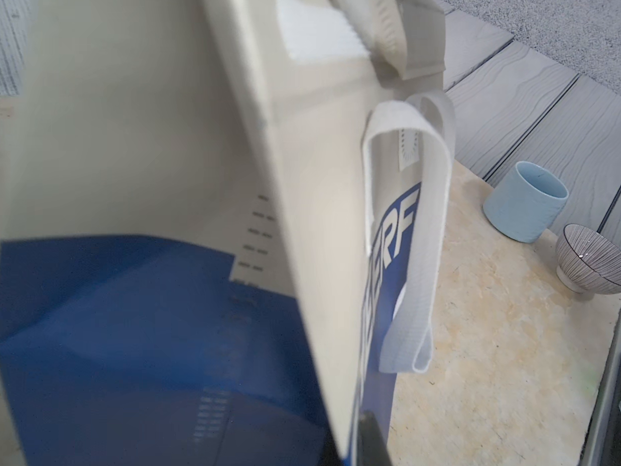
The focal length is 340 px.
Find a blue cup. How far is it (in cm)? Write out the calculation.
Pixel: (525, 202)
Endpoints: (501, 233), (549, 171)
Size in the image = √((549 − 501)² + (233 − 171)²) = 78 px
Physical size ≈ 12.5 cm
Depth = focal length × physical size ÷ size in the image = 340 × 12.5 ÷ 78 = 54.5 cm
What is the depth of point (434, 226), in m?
0.122
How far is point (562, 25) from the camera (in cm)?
55.5
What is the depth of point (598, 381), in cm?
40.1
